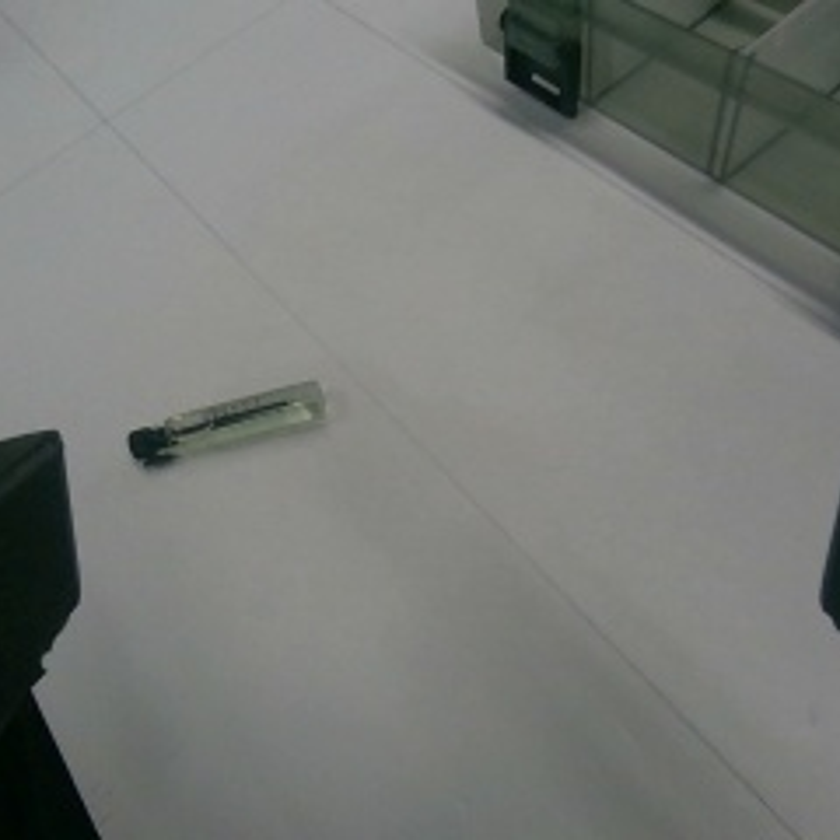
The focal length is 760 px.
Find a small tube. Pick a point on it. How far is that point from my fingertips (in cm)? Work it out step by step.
Where the fingertips would meet: at (436, 463), depth ≈ 11.2 cm
Small tube: at (281, 411), depth ≈ 19.7 cm
Ahead = object depth - fingertip depth = 19.7 - 11.2 = 8.5 cm
Right of the fingertips ≈ -3.3 cm
Down from the fingertips ≈ -0.9 cm
Distance = √(ahead² + right² + down²) = √(8.5² + (-3.3)² + (-0.9)²) = 9.2 cm
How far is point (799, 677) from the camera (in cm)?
14.9
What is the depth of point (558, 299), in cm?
20.1
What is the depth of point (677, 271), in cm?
19.8
